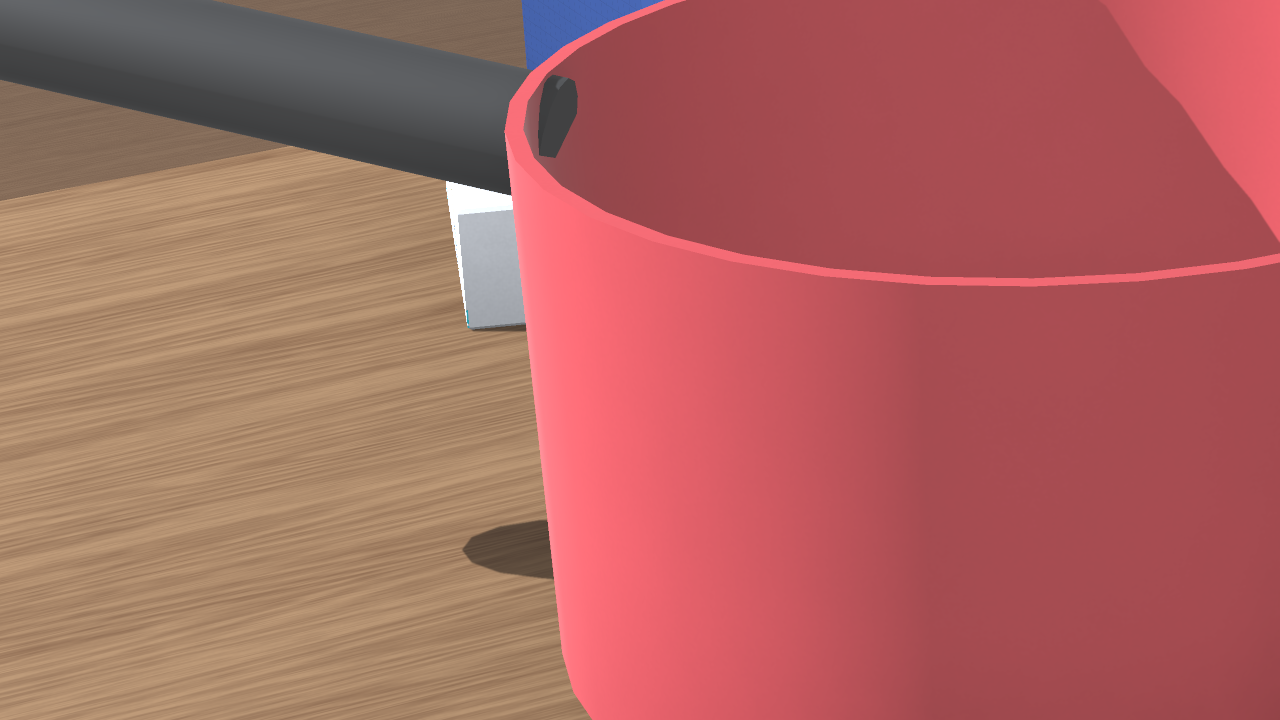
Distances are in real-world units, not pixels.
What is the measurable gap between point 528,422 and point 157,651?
109 millimetres

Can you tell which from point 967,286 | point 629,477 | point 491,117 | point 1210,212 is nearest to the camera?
point 967,286

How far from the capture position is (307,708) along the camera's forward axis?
21.16 inches

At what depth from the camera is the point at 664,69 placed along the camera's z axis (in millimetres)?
573

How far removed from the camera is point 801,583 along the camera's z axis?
0.471 metres

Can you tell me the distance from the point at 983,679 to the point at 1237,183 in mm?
162

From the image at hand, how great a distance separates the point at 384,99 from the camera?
53.8 cm

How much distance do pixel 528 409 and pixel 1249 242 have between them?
0.487 feet

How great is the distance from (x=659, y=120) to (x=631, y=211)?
0.017 meters

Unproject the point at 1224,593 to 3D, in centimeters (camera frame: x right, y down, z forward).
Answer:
(8.4, 3.4, 46.0)

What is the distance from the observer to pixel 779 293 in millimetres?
452

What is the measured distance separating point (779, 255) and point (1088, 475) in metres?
0.160

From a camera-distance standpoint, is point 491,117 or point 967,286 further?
point 491,117

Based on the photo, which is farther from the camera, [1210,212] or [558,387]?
[1210,212]

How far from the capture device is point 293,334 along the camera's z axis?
69.1 centimetres

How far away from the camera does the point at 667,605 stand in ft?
1.612

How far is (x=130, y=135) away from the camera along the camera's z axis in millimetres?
3701

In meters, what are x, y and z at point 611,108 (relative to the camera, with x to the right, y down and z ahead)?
(-0.005, -0.044, 0.563)

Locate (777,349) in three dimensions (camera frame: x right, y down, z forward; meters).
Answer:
(0.020, -0.002, 0.456)

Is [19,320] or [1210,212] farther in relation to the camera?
[19,320]

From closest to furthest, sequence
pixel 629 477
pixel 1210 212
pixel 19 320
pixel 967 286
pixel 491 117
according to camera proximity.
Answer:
1. pixel 967 286
2. pixel 629 477
3. pixel 491 117
4. pixel 1210 212
5. pixel 19 320

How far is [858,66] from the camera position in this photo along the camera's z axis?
0.596 m

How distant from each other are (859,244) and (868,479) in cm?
15.6
